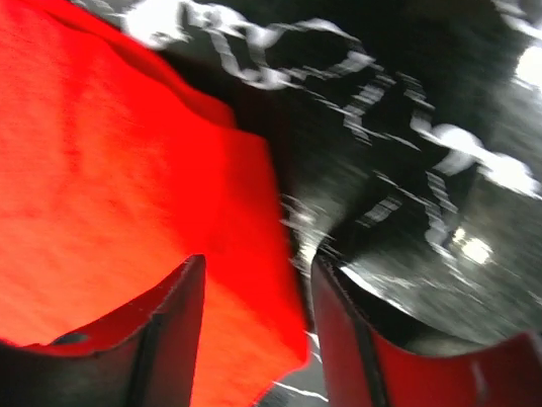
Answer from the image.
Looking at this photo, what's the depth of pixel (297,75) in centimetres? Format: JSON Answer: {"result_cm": 11.7}
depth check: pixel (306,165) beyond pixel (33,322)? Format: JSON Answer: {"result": false}
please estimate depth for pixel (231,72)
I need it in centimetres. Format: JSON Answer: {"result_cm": 12.4}
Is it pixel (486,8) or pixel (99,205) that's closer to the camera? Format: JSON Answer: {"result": "pixel (486,8)"}
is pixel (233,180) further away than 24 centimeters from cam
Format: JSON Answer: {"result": false}
